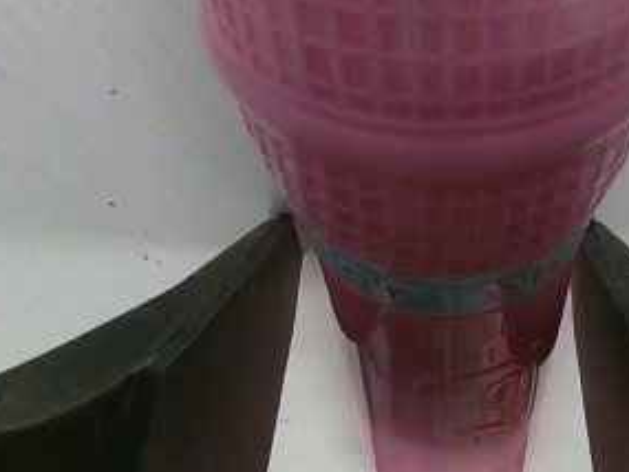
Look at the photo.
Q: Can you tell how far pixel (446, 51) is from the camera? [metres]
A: Approximately 0.073m.
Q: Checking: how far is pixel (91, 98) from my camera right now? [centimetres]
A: It's about 13.1cm away.
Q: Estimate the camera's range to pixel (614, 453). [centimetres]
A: Estimated at 10.2cm.
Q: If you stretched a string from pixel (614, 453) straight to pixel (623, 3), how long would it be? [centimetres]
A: About 5.6cm, straight-line.
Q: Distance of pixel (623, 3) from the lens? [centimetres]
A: Approximately 7.4cm.
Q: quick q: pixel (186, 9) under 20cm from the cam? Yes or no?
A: yes
